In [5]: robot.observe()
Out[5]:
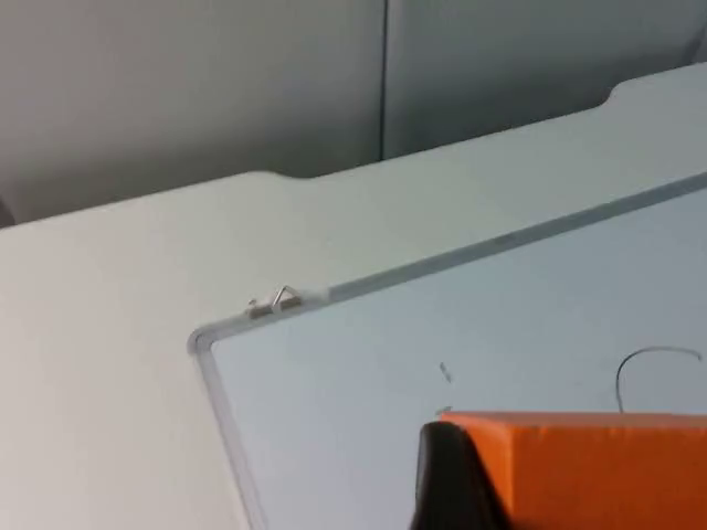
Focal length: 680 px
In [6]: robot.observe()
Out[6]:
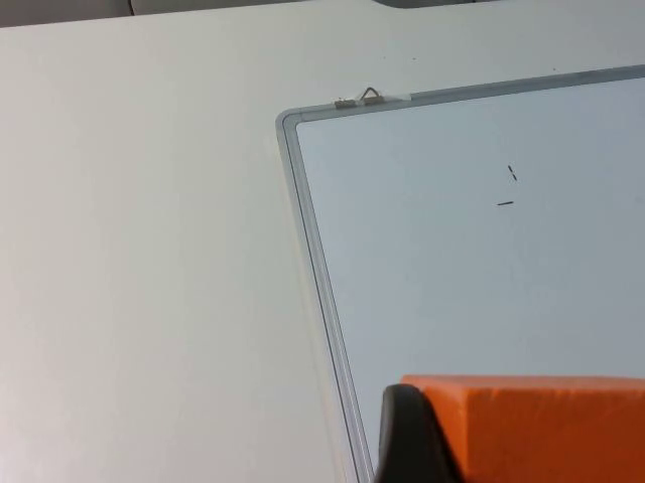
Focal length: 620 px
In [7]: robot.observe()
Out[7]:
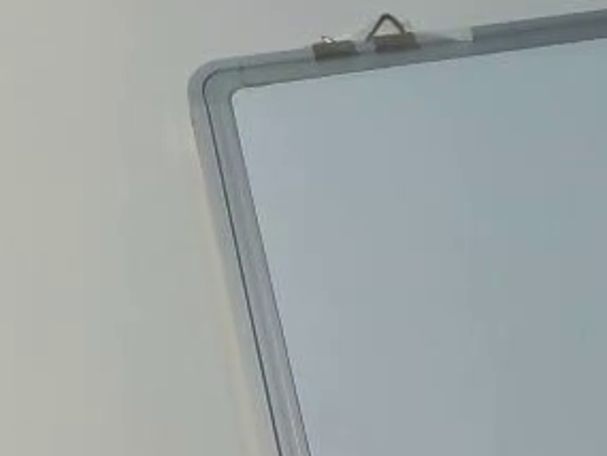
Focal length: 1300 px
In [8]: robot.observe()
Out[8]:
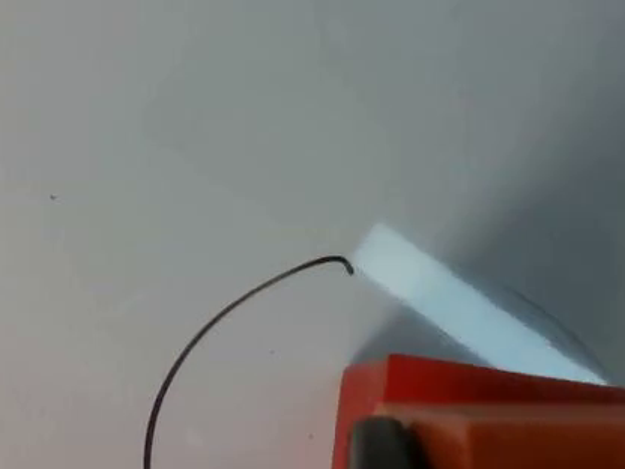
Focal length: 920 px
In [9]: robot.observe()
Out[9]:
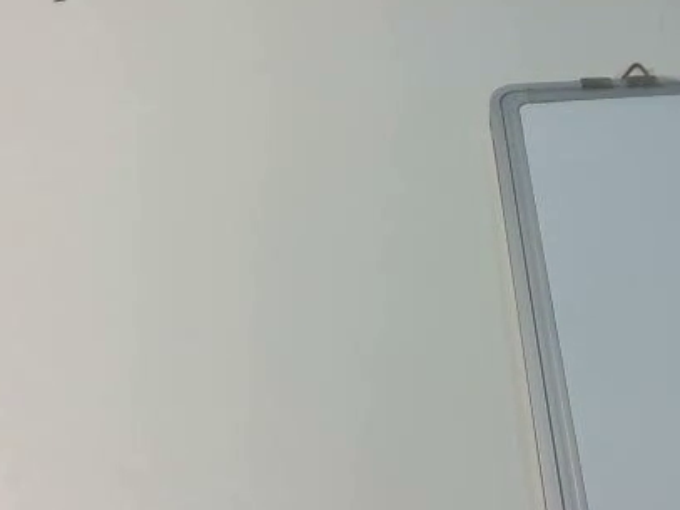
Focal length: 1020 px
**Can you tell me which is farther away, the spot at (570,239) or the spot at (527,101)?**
the spot at (527,101)

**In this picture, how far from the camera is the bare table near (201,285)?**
21.0 inches

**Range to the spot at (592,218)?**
21.4 inches

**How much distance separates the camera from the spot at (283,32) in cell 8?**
9.3 inches

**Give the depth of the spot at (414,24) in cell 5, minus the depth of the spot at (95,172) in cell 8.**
16.7 inches

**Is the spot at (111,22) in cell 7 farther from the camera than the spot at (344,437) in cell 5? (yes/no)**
yes

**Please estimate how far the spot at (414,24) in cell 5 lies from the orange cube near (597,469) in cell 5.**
24.4 inches

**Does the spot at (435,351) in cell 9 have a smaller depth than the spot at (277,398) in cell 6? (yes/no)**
no

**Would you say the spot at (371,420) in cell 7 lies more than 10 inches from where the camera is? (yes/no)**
yes

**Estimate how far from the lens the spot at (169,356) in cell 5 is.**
21.5 inches

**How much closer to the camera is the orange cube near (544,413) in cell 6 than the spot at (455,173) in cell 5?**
23.1 inches

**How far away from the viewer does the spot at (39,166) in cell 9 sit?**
24.0 inches

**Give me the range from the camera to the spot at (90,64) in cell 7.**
22.7 inches

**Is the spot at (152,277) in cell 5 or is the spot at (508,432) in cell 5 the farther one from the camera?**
the spot at (152,277) in cell 5

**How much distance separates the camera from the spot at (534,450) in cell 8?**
3.7 inches

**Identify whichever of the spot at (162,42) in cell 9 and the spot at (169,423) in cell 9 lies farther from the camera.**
the spot at (162,42) in cell 9

